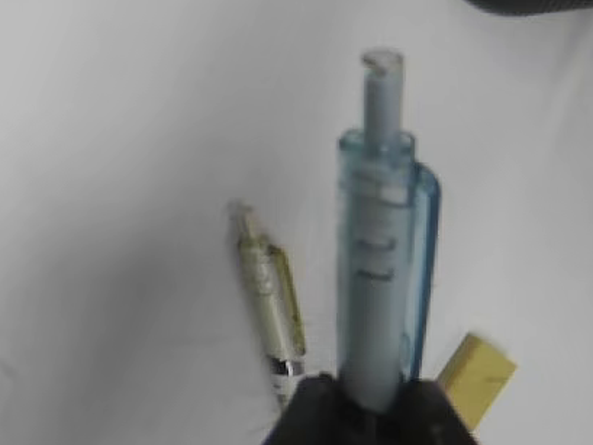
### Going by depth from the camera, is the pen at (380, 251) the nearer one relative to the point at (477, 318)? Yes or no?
Yes

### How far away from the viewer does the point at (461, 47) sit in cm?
Approx. 25.5 centimetres

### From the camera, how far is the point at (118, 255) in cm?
Approx. 23.9 centimetres

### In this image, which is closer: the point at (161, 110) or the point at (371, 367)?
The point at (371, 367)

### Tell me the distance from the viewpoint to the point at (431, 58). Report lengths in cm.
Approx. 25.3 centimetres

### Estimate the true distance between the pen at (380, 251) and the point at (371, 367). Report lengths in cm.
Approx. 2.0 centimetres

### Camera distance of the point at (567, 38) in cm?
Approx. 26.6 centimetres

